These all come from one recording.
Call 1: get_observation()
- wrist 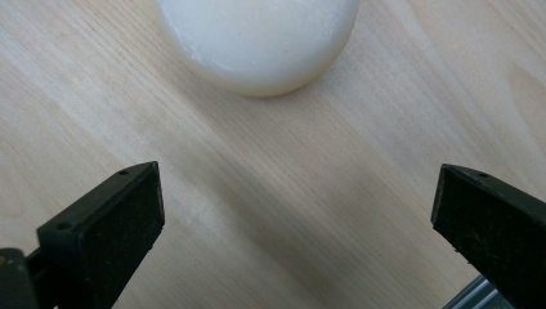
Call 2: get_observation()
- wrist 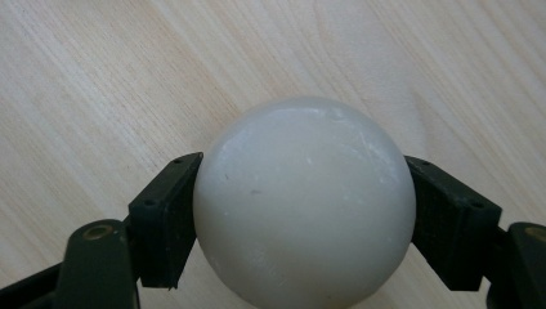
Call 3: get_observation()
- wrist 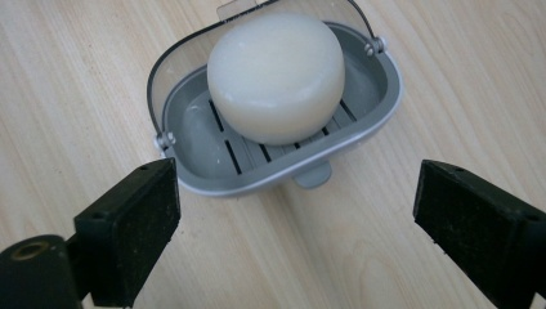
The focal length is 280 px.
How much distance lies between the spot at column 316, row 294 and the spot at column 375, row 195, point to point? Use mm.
78
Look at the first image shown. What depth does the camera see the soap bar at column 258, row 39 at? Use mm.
81
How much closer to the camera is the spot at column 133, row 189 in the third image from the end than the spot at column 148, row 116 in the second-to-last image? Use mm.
58
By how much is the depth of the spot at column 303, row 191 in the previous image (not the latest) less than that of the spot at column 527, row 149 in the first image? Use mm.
50
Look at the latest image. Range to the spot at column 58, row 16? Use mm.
194
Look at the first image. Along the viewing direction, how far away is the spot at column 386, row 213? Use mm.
126
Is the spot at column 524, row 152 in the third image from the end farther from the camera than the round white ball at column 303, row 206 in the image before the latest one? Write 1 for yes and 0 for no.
1
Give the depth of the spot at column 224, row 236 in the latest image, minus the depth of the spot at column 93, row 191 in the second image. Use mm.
55
